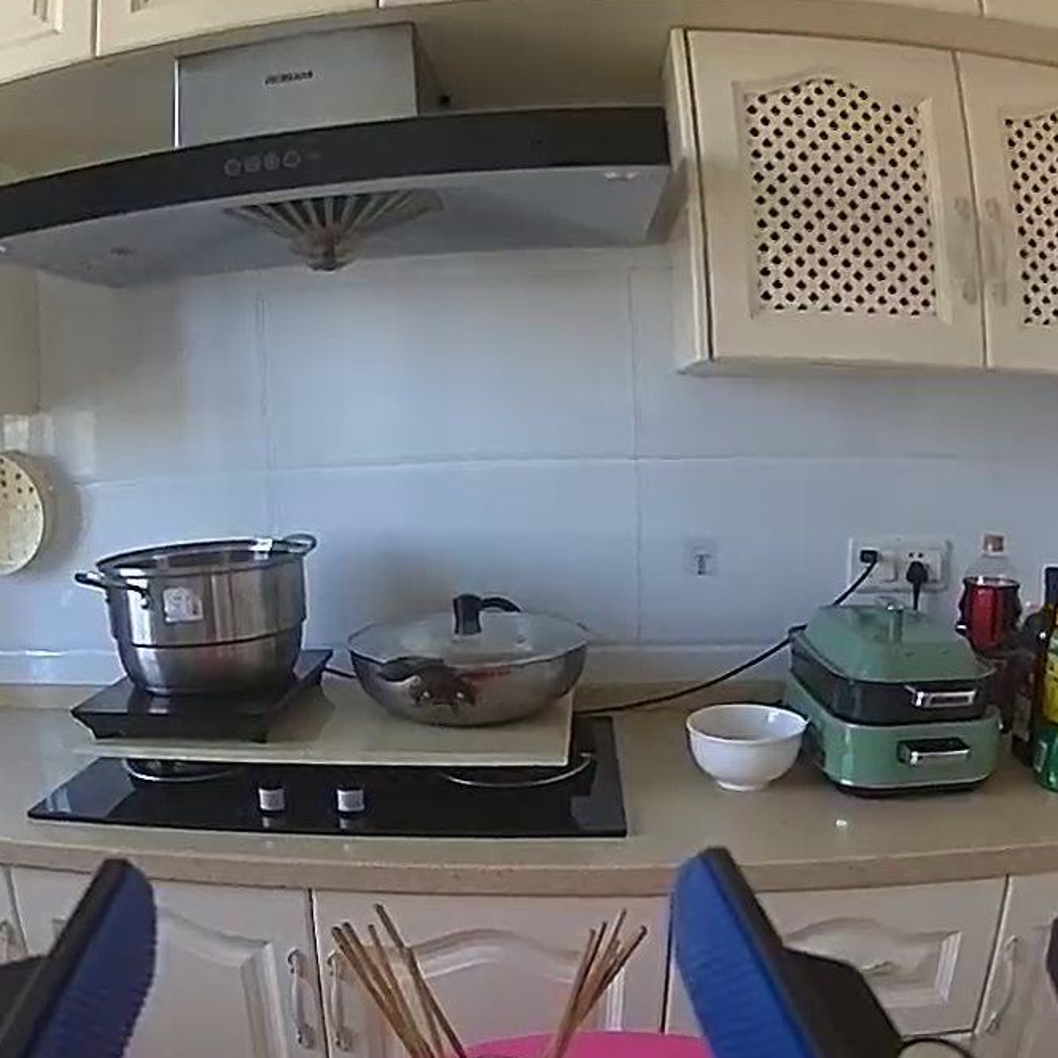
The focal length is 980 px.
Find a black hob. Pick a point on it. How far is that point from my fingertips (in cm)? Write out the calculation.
Where the fingertips would meet: pixel (408, 879), depth: about 13.1 cm
Black hob: pixel (573, 797), depth: about 115.6 cm
Ahead = object depth - fingertip depth = 115.6 - 13.1 = 102.5 cm
Right of the fingertips: about 19.7 cm
Down from the fingertips: about 17.4 cm
Total distance = sqrt(ahead^2 + right^2 + down^2) = sqrt(102.5^2 + 19.7^2 + 17.4^2) = 105.8 cm
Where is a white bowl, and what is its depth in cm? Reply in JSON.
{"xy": [740, 740], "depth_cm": 110.4}
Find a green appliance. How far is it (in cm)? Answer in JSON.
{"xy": [891, 689], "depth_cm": 103.2}
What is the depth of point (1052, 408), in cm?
130.5
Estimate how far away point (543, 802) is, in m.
1.15
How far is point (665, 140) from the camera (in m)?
0.89
